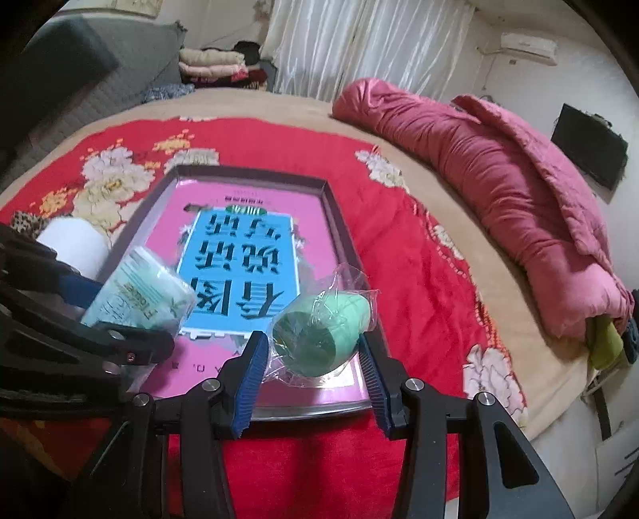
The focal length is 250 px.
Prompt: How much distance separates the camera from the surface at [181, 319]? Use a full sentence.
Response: The distance from the camera to the surface at [181, 319] is 11.8 centimetres.

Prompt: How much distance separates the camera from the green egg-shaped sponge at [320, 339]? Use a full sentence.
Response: The distance from the camera to the green egg-shaped sponge at [320, 339] is 11.0 centimetres.

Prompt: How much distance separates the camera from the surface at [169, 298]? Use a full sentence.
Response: The distance from the camera to the surface at [169, 298] is 11.3 centimetres.

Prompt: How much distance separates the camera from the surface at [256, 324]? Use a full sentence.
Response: The distance from the camera to the surface at [256, 324] is 18.7 centimetres.

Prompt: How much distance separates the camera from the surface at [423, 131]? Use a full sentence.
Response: The distance from the camera to the surface at [423, 131] is 68.8 centimetres.

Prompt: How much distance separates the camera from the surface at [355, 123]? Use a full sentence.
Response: The distance from the camera to the surface at [355, 123] is 91.6 centimetres.

